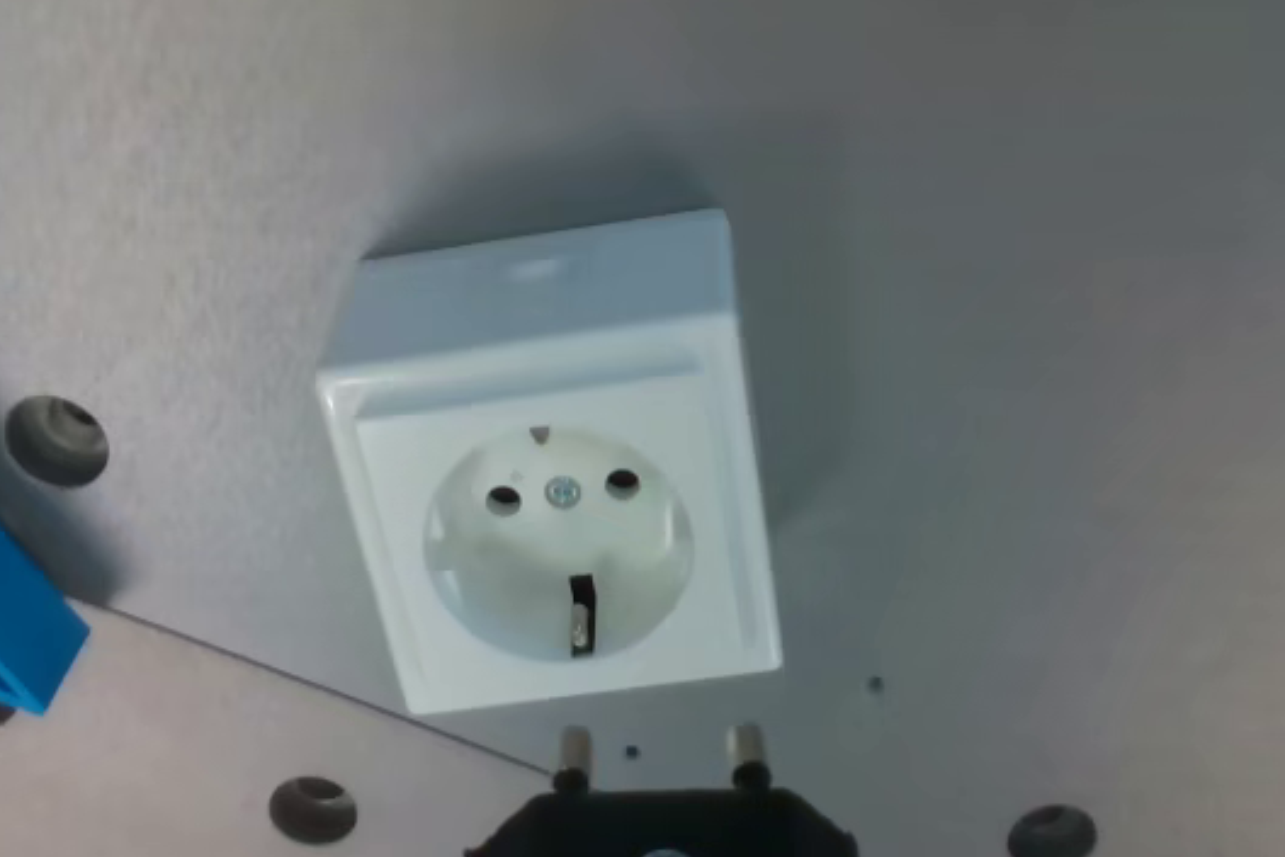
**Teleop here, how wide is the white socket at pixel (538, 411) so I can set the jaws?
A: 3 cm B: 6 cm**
B

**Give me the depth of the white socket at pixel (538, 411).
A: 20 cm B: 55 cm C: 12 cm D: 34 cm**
A

